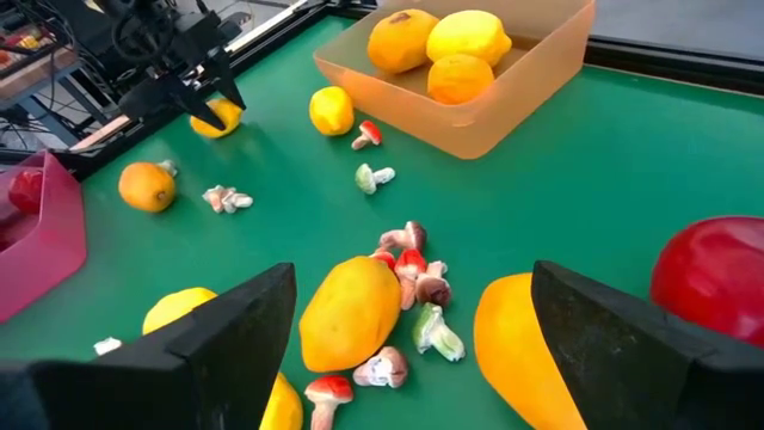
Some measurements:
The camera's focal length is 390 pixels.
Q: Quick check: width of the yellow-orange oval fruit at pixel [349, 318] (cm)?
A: 5.1
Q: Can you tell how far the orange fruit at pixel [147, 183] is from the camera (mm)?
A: 451
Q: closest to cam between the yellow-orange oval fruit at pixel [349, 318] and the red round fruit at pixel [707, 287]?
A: red round fruit
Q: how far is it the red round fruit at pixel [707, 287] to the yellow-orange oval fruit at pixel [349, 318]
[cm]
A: 18.2
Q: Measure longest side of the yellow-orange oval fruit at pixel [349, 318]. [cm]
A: 7.9
